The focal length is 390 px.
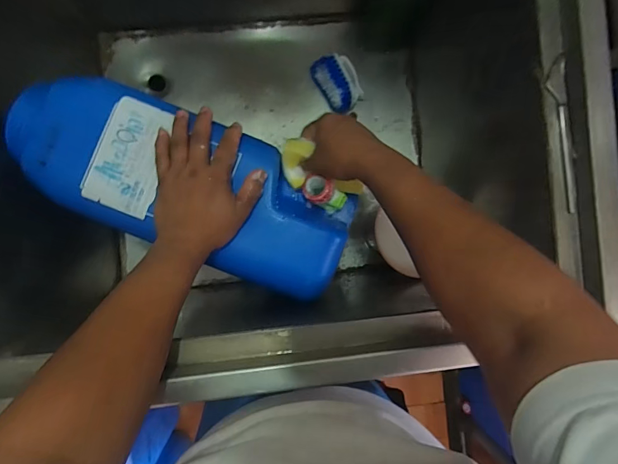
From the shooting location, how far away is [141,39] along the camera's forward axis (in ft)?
2.47

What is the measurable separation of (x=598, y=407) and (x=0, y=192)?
55.8cm

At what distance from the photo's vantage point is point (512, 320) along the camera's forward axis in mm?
258

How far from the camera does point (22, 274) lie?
1.539 ft

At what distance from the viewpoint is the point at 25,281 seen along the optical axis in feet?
1.57

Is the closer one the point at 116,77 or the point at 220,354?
the point at 220,354

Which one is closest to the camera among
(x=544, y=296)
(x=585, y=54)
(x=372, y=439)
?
(x=544, y=296)

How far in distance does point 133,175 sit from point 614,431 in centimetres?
45.8

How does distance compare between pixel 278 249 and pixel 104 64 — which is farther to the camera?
pixel 104 64

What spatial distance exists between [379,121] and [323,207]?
0.36 meters

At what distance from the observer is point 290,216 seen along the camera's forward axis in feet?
1.49

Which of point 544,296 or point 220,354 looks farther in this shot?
point 220,354

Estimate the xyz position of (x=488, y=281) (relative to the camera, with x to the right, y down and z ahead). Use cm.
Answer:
(12.6, 3.5, 27.3)

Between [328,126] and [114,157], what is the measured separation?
0.802 feet

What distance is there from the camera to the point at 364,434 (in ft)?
1.04

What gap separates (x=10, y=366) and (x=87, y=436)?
0.20m

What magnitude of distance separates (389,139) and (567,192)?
0.42m

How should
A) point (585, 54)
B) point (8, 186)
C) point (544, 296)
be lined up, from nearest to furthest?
point (544, 296) → point (585, 54) → point (8, 186)

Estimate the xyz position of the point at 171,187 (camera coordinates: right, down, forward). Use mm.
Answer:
(-150, -48, 423)

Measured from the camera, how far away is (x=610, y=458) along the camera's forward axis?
0.17m

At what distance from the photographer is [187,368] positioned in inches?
15.23

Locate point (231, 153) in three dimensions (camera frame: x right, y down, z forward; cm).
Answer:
(-8.8, -8.8, 43.7)

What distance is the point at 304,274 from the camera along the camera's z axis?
467mm
